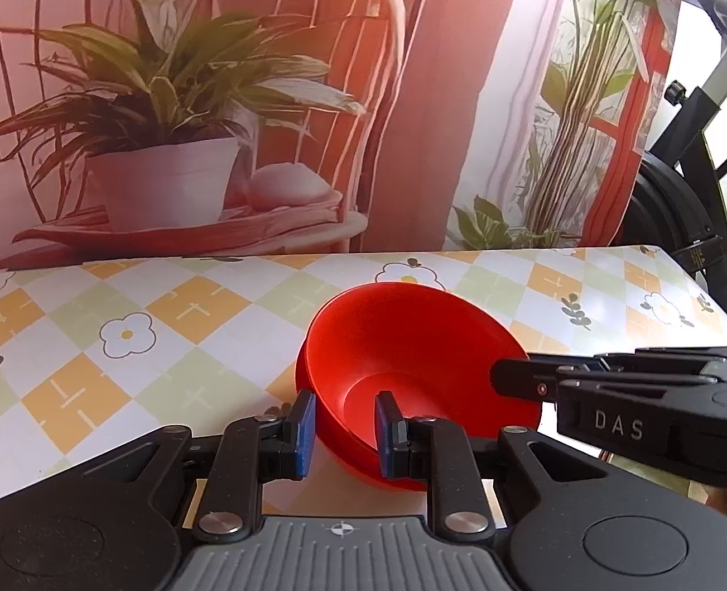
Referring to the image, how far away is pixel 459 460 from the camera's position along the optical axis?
82 mm

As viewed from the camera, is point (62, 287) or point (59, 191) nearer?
point (62, 287)

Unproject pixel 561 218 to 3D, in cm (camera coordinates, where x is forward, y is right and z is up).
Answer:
(61.0, 31.8, 12.3)

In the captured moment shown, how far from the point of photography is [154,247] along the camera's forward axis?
37.2 centimetres

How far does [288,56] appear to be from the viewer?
0.31m

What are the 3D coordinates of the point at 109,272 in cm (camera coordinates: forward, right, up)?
(29.5, -20.7, 2.0)

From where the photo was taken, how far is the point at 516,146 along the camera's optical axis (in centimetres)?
48.6

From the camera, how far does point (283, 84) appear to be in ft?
1.08

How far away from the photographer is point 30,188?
0.904 feet

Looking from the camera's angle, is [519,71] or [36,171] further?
[519,71]

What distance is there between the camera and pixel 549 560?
0.158 ft

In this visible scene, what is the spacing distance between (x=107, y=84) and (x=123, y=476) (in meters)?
0.31

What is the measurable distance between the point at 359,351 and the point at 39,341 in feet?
0.73

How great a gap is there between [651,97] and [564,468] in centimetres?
71.2

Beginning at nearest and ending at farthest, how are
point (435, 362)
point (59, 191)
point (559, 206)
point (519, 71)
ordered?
point (435, 362) < point (59, 191) < point (519, 71) < point (559, 206)

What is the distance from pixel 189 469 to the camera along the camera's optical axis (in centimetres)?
8.6

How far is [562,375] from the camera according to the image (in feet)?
0.53

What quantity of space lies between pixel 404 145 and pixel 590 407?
36.9cm

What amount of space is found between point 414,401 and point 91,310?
0.766 ft

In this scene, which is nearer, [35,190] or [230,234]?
[35,190]

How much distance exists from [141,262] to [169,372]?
13.1 cm

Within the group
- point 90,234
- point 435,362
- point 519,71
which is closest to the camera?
point 435,362

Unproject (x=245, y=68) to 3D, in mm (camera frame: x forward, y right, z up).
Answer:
(302, -96, 190)
